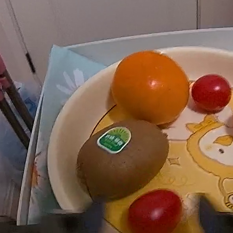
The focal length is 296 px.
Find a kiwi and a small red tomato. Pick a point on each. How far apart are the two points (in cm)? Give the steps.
Kiwi: at (122, 159), depth ≈ 17.7 cm
Small red tomato: at (211, 92), depth ≈ 23.1 cm
Offset in the image plane ≈ 8.1 cm
Depth offset = 23.1 − 17.7 = 5.4 cm
Total distance = √(offset in the image plane² + depth offset²) = √(8.1² + 5.4²) = 9.7 cm
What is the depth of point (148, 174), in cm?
18.8
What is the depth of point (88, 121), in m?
0.234
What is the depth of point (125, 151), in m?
0.179
